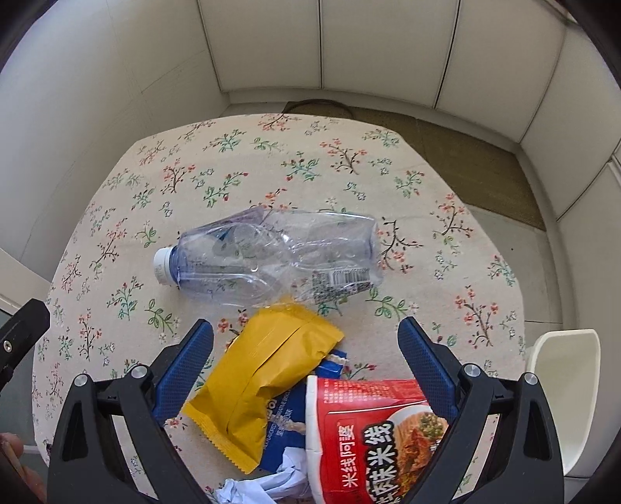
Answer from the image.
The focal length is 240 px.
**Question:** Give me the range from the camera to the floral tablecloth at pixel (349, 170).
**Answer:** 237 mm

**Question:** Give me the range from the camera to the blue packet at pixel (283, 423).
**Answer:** 130 mm

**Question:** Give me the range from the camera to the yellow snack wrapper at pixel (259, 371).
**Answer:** 130 mm

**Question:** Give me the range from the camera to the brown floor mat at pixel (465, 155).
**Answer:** 623 mm

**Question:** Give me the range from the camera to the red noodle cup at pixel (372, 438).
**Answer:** 94 mm

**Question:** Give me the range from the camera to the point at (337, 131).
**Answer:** 268 mm

